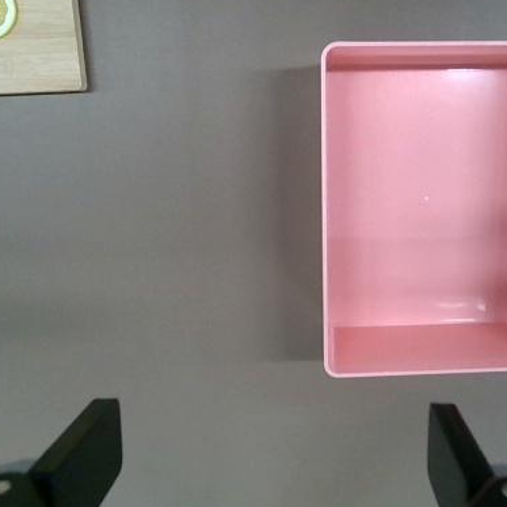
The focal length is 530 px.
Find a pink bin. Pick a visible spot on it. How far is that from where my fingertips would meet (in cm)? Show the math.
Where the fingertips would meet: pixel (279, 412), depth ~ 16.4 cm
Pink bin: pixel (450, 138), depth ~ 58.0 cm
Forward = object depth - fingertip depth = 58.0 - 16.4 = 41.6 cm
Right of the fingertips ~ 16.2 cm
Down from the fingertips ~ -15.1 cm
Total distance = sqrt(forward**2 + right**2 + down**2) = sqrt(41.6**2 + 16.2**2 + (-15.1)**2) = 47.1 cm
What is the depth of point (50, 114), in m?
0.556
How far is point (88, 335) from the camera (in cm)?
60.9
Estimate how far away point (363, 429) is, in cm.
65.1
